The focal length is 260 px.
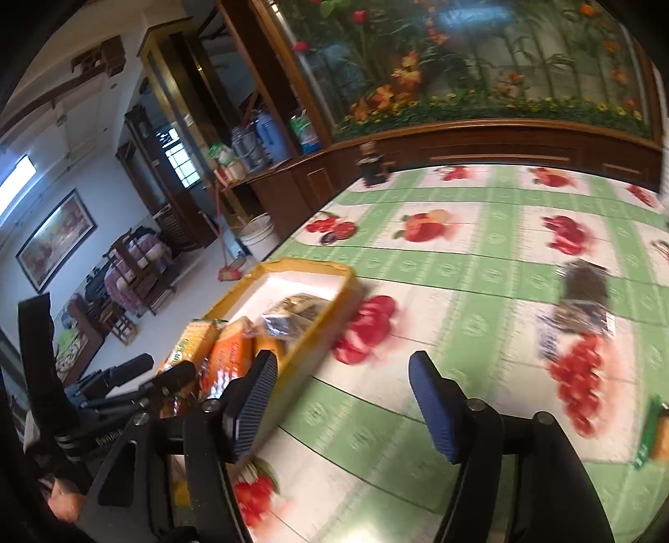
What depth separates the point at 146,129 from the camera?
2.27 meters

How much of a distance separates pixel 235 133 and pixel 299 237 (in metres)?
1.46

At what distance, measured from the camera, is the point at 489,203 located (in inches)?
13.00

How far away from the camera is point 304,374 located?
0.724 feet

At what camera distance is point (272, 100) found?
1.19 meters

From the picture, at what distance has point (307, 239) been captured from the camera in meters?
0.44

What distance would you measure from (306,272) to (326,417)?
177 millimetres

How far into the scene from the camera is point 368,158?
20.31 inches

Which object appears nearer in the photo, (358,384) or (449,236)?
(358,384)

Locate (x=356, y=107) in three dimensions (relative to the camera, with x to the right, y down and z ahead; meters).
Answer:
(0.076, -0.942, 1.100)

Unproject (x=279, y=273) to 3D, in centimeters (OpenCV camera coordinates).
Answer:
(-8.9, -2.0, 36.3)

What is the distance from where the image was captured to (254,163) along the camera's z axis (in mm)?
1504

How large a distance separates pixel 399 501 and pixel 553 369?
0.15 m

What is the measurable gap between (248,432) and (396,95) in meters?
1.31

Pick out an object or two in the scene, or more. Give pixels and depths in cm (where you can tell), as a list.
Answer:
- flower mural (481, 84)
- dark snack bag (581, 305)
- tray (335, 293)
- green-edged cracker pack (657, 435)
- green fruit-print cloth (481, 267): 25.0 cm

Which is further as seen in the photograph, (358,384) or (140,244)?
(140,244)

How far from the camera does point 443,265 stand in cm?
27.6
